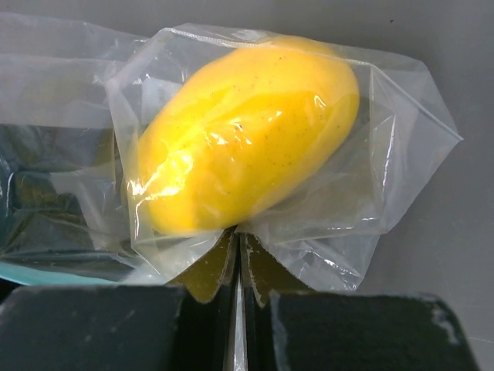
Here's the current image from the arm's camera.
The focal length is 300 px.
Point to the yellow fruit, then give the depth in metres. Don't guess: give "absent" if it isn't shown.
Answer: column 247, row 148, 0.102 meters
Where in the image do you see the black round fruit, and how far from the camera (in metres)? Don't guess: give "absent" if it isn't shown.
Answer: absent
